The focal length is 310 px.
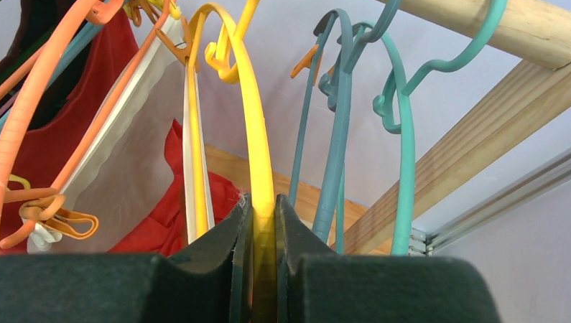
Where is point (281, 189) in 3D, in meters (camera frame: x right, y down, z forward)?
(-0.009, 0.067, 0.746)

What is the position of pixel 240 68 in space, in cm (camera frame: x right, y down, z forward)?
(-2.5, -5.1, 16.8)

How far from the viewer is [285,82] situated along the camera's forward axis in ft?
1.868

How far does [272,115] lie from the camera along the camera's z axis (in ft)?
2.103

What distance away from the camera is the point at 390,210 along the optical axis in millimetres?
329

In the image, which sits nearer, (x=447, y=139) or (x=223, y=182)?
(x=447, y=139)

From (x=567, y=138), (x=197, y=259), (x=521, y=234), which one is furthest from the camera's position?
(x=521, y=234)

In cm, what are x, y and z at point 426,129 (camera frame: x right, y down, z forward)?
(25.6, -5.8, 56.2)

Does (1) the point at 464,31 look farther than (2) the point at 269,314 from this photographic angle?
Yes

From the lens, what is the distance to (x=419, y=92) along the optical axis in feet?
1.690

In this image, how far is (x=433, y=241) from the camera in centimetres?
77.8

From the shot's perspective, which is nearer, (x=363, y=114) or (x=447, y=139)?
(x=447, y=139)

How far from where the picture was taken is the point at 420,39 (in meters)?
0.453

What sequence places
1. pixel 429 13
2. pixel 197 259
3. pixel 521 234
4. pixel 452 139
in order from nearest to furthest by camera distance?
pixel 197 259 → pixel 429 13 → pixel 452 139 → pixel 521 234

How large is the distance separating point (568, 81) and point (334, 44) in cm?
34.8

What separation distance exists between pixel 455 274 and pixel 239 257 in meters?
0.057

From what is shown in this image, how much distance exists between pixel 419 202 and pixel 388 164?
38.8 cm

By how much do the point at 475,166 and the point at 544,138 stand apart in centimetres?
39.8

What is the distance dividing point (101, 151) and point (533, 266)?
661mm

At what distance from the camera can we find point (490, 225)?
64.1cm

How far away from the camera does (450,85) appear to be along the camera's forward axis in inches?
19.23

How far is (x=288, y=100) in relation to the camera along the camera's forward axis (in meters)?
0.598

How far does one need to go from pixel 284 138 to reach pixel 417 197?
1.403ft
